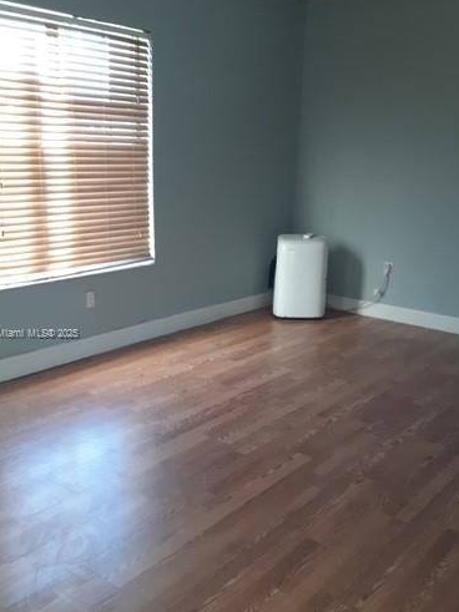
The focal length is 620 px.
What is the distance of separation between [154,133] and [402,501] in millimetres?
2844

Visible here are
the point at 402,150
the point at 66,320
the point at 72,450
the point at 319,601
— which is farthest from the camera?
the point at 402,150

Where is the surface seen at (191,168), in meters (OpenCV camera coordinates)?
(-0.27, -0.98, 4.46)

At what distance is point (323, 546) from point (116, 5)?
10.6 ft

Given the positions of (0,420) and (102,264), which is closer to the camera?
(0,420)

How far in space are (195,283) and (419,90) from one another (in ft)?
7.19

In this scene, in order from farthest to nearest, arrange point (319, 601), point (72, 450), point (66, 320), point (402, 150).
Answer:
point (402, 150), point (66, 320), point (72, 450), point (319, 601)

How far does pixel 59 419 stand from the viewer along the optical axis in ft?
10.1

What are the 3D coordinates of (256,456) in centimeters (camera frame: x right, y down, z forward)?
(12, 67, 271)

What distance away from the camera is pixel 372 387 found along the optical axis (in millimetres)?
3563

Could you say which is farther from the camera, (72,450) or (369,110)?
(369,110)

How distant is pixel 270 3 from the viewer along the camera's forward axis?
4792mm

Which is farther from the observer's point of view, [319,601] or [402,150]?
[402,150]

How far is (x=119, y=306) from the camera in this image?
13.6 feet

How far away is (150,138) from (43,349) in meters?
1.55

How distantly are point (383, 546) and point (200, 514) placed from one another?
2.20 ft

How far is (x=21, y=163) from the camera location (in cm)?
344

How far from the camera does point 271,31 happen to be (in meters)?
4.86

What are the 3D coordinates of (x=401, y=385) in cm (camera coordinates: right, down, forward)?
(101, 47, 360)

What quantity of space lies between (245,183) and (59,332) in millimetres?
2000

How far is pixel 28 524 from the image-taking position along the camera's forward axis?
2.19 m

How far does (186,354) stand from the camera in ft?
13.4

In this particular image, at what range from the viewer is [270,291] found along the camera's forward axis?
542 centimetres
